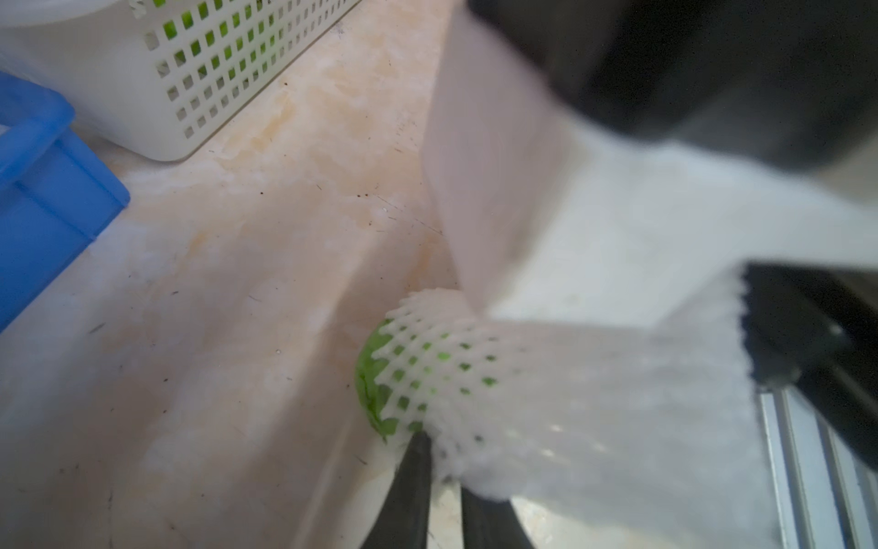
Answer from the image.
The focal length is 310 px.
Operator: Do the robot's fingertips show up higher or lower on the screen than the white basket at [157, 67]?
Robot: Lower.
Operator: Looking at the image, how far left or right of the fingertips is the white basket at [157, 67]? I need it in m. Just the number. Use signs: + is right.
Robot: -0.140
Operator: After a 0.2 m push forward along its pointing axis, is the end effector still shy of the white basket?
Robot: No.
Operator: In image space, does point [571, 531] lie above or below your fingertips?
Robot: Below.
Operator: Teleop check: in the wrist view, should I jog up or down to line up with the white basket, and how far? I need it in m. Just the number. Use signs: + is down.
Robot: -0.103
